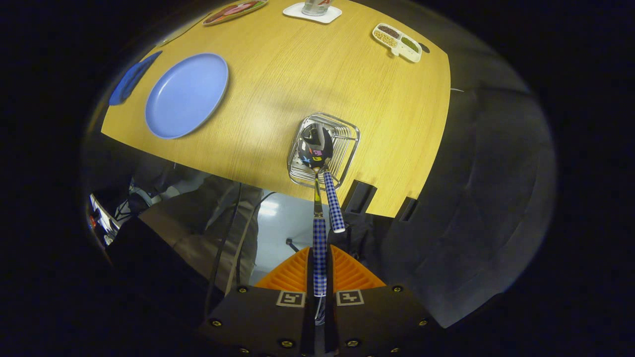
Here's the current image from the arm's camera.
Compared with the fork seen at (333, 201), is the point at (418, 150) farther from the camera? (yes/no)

Yes.

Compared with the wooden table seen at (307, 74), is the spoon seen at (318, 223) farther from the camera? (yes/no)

No.

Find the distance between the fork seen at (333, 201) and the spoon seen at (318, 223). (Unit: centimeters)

Approx. 4.1 centimeters.

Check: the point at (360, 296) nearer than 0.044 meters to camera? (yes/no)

No.

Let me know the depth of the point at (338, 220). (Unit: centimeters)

Approx. 16.2 centimeters.

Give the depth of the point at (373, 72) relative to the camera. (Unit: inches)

Approx. 9.7 inches.

